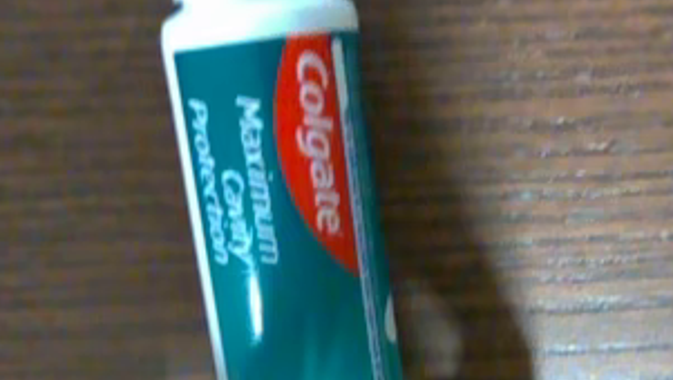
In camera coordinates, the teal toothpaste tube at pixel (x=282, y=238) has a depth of 7.6 cm.
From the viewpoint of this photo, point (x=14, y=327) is 10.1 cm away.
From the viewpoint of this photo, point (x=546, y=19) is 9.5 cm away.
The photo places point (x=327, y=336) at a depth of 7.8 cm.
